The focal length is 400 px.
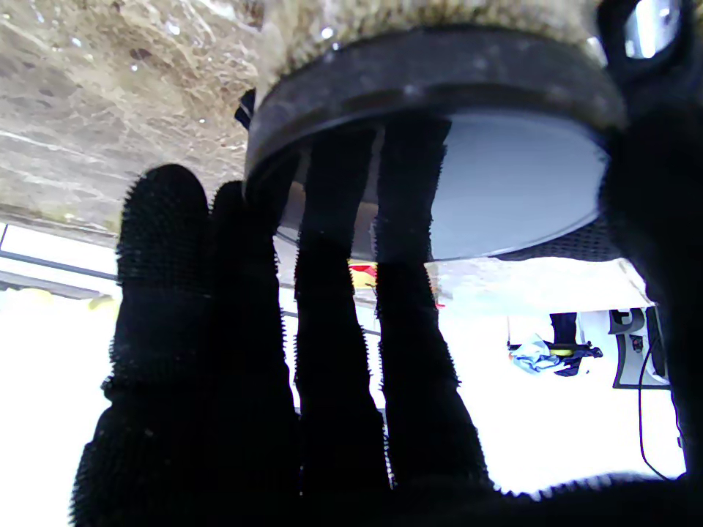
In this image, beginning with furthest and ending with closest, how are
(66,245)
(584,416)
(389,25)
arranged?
(584,416) → (66,245) → (389,25)

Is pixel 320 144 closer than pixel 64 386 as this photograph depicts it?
Yes

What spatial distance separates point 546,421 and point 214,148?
224.2 centimetres

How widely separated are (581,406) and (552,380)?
0.178 metres

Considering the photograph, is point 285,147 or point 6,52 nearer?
point 285,147

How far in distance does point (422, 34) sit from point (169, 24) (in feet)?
0.465

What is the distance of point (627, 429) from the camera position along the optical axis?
1.979m

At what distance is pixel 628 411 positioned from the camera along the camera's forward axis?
199.7cm

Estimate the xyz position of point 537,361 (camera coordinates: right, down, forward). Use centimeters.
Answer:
(95.4, 50.2, 206.9)

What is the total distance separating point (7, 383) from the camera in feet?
1.496

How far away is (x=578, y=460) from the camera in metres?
1.975

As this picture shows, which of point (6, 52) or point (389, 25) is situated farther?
point (6, 52)

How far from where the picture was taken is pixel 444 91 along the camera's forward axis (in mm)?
67

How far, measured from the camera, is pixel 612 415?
6.579 ft

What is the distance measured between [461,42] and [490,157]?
22 millimetres

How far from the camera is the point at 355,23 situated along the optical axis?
71 mm

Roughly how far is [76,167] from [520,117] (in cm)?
31.3

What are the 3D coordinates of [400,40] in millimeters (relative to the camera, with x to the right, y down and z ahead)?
(8, -38, 69)

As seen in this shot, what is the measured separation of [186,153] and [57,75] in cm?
8.0

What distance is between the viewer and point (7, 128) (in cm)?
23.6

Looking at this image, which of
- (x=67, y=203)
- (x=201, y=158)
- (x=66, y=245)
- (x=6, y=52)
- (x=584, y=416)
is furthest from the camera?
(x=584, y=416)

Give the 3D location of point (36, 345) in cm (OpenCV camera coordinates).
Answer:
(-38.6, 10.0, 48.2)

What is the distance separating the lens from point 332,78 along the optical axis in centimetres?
7.1
